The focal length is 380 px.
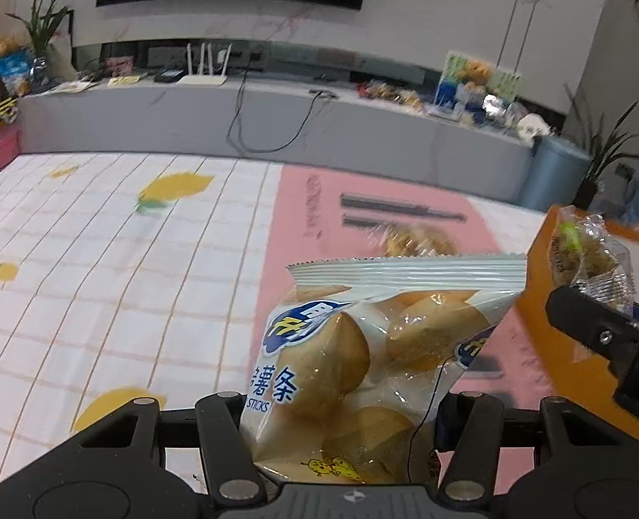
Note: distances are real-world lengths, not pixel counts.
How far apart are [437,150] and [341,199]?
1.138 metres

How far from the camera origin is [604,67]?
1.358 meters

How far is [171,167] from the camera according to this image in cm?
49.9

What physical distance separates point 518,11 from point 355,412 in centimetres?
186.7

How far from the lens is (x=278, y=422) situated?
0.085 metres

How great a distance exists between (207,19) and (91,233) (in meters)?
1.441

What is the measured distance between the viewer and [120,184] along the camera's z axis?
1.469 feet

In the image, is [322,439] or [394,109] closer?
[322,439]

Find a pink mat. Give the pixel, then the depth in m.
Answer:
[311,212], 0.444 m

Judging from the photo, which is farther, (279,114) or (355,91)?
(355,91)

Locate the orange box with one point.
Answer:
(542,273)

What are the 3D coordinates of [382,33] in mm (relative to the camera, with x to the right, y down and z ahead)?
(244, -964, 1405)

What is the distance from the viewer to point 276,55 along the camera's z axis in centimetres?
150.3

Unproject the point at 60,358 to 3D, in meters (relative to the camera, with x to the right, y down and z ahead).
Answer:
(-0.198, 0.069, 0.234)

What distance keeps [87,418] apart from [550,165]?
1.603m

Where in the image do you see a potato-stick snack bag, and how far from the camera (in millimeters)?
[378,356], 93 millimeters

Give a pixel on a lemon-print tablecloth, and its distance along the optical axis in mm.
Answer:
(95,273), 311 mm

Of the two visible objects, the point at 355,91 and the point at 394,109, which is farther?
the point at 355,91

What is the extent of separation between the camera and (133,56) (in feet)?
4.799

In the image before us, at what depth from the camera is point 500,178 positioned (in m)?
1.512

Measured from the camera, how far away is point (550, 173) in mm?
1312
